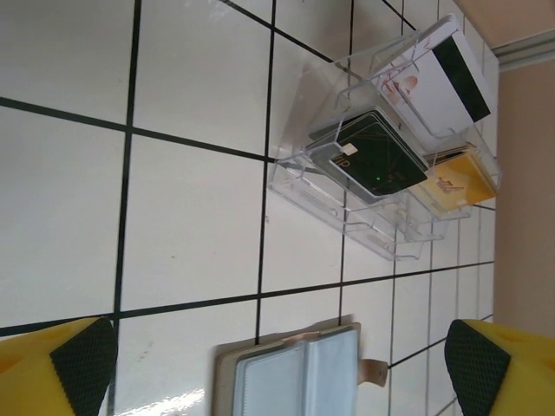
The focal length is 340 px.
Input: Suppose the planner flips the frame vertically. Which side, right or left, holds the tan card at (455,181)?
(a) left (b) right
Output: b
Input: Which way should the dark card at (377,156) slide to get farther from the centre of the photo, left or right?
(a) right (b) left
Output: a
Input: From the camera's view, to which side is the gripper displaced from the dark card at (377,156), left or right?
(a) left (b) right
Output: a
